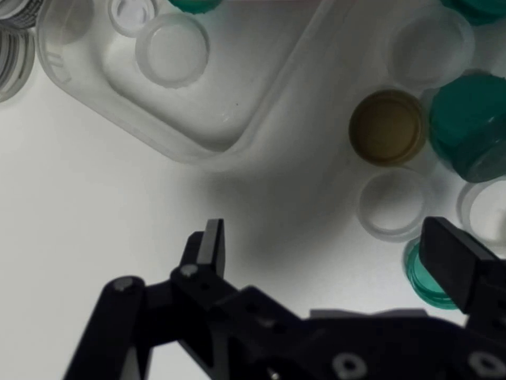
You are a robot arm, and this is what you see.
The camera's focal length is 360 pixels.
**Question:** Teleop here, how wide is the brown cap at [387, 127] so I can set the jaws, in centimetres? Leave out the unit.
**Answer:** 3.9

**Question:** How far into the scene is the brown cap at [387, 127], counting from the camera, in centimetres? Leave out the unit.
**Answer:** 19.3

